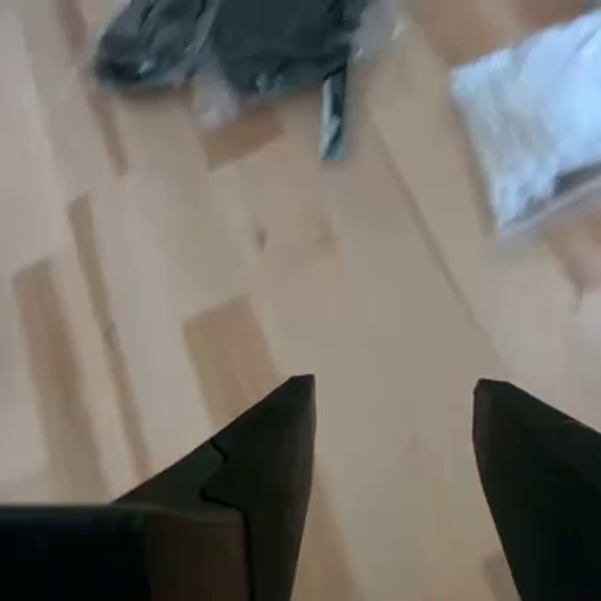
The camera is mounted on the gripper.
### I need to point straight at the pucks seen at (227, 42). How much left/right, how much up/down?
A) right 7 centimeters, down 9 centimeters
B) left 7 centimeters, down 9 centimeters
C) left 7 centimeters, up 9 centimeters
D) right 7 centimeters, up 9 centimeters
C)

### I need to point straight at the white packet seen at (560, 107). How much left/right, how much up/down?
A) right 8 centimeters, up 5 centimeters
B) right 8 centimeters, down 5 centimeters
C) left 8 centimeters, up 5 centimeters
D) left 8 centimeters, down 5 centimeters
A)

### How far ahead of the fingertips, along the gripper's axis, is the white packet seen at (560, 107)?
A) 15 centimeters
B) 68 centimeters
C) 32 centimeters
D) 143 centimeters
A)

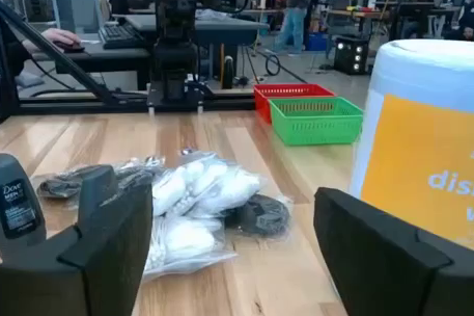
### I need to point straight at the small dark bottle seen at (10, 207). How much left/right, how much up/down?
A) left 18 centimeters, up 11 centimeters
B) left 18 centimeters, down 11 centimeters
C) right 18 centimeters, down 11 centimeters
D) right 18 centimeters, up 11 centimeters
B)

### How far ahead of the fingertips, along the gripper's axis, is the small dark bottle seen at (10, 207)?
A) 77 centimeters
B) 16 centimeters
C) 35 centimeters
B)

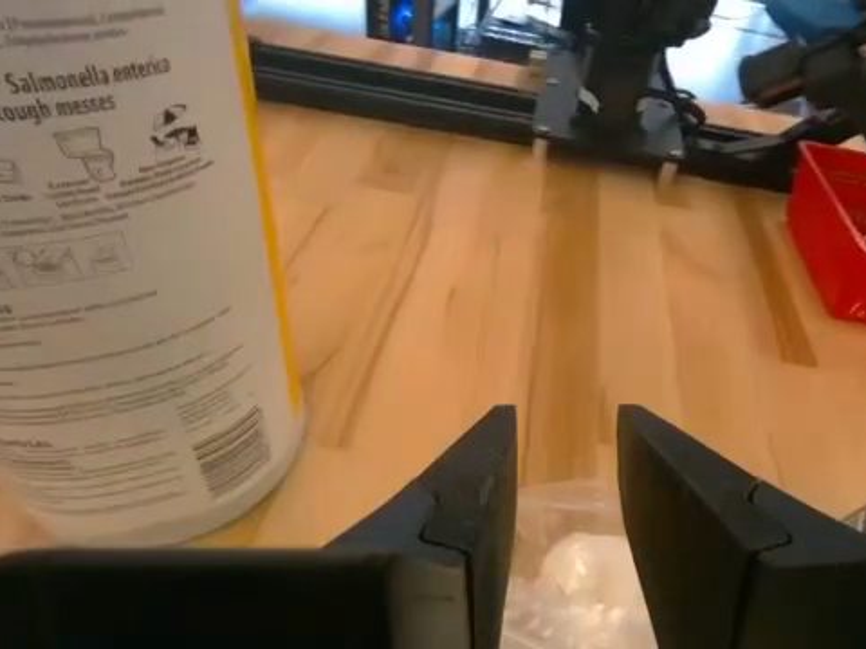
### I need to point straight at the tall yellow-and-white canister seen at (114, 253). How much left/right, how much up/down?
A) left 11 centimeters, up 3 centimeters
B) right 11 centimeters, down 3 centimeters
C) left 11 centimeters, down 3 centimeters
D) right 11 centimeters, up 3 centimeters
A)

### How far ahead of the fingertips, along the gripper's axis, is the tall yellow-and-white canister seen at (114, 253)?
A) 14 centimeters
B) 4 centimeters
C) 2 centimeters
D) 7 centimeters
B)

